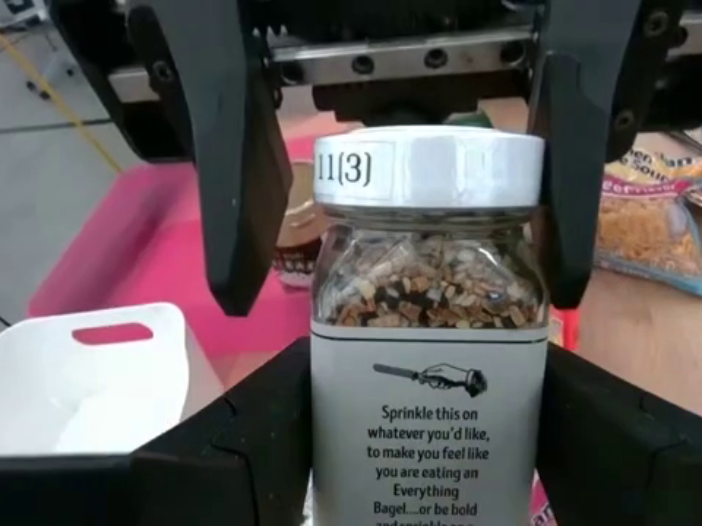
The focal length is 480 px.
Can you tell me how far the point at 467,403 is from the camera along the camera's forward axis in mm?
80

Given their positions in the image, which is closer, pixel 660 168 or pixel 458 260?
pixel 458 260

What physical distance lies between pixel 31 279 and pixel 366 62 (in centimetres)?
223.9

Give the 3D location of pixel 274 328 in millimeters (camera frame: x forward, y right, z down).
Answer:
(334, -54, 46)

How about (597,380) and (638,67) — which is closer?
(597,380)

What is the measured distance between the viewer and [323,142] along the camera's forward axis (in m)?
0.084

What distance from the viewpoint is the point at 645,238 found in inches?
11.76

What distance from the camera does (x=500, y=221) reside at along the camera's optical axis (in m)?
0.080

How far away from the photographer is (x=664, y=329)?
0.285 meters

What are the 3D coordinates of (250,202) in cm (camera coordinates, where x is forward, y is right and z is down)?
(10.0, -2.1, -1.3)

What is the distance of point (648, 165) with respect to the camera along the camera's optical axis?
31.8 centimetres

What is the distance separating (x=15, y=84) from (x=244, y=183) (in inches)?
188.02

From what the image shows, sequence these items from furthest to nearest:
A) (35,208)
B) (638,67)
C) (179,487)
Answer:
(35,208), (638,67), (179,487)

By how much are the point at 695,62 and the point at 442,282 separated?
0.111 m

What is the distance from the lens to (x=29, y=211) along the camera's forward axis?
7.710 ft

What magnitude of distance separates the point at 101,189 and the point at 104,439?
7.597 ft

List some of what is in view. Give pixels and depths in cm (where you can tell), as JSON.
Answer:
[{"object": "clear seasoning jar", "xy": [430, 313]}, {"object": "smooth white screw lid", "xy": [430, 170], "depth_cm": 7.5}]

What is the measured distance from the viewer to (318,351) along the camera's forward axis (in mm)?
84
